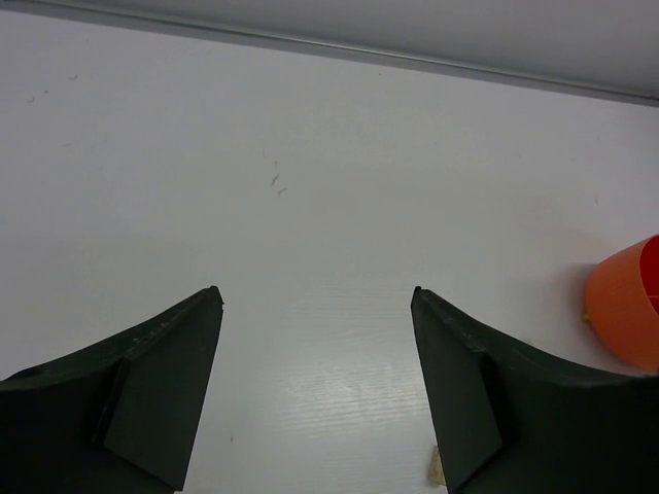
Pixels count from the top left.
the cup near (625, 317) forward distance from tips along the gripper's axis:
137 millimeters
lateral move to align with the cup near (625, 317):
right 325 millimeters
